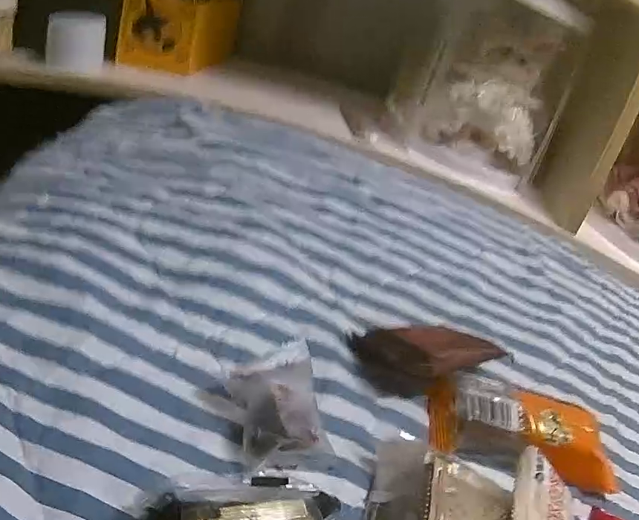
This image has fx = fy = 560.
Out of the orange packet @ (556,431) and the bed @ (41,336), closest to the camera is the bed.
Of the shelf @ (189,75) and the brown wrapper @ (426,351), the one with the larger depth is the shelf.
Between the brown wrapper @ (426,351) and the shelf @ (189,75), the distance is 17.4 inches.
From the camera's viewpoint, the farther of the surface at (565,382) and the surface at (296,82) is the surface at (296,82).
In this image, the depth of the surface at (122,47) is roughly 22.3 inches.
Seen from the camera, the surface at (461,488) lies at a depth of 8.4 inches.
